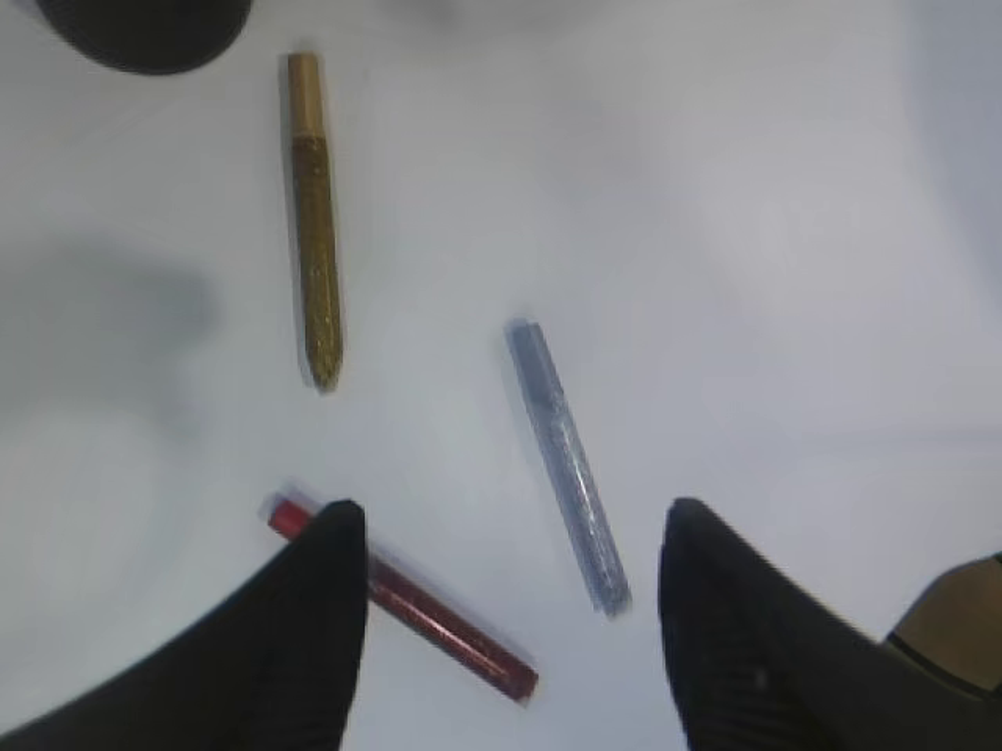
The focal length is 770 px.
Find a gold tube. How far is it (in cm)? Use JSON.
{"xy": [313, 219], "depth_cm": 30.0}
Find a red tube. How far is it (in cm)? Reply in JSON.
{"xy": [403, 598], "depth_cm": 30.8}
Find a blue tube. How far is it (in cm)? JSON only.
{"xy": [564, 463], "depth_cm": 33.3}
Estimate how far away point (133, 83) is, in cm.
29.5
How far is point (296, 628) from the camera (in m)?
0.085
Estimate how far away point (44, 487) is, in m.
0.282
